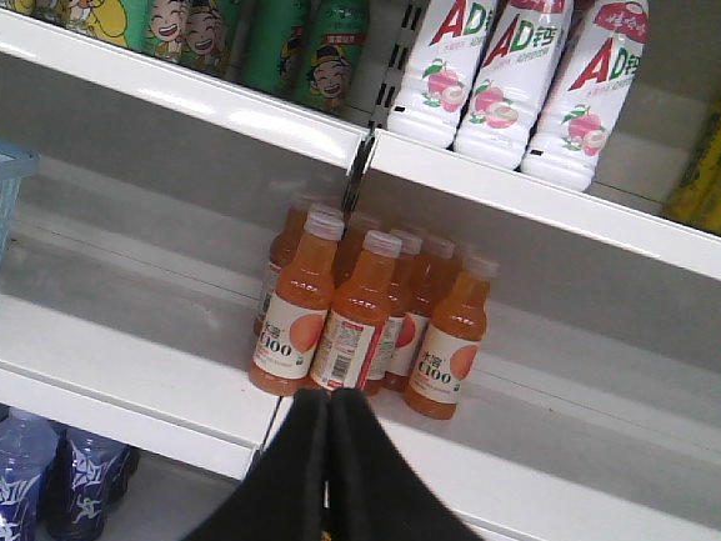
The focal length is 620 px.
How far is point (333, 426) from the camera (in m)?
0.099
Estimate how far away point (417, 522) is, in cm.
7.4
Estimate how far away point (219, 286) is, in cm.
87.7
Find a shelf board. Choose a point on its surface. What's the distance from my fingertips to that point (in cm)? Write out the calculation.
Where the fingertips would meet: at (329, 435), depth ≈ 12.0 cm
Shelf board: at (299, 130), depth ≈ 47.7 cm
Ahead = object depth - fingertip depth = 47.7 - 12.0 = 35.7 cm
Right of the fingertips ≈ -2.3 cm
Down from the fingertips ≈ -14.6 cm
Distance = √(ahead² + right² + down²) = √(35.7² + (-2.3)² + (-14.6)²) = 38.6 cm
